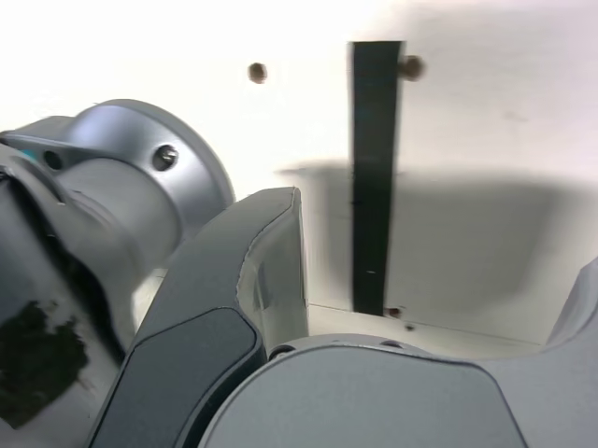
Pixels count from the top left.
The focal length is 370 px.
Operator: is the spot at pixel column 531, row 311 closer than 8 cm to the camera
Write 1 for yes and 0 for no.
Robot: 0
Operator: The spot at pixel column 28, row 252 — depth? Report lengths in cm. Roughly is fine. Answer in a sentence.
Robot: I'd say 12 cm.
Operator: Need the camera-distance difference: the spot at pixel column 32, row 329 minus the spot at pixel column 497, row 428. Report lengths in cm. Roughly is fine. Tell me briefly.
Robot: By about 7 cm.
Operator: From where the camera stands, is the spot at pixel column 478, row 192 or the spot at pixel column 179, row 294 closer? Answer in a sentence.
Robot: It looks like the spot at pixel column 179, row 294 is nearer.
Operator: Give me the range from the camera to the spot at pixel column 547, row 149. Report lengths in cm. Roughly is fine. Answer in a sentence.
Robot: It's 14 cm away.
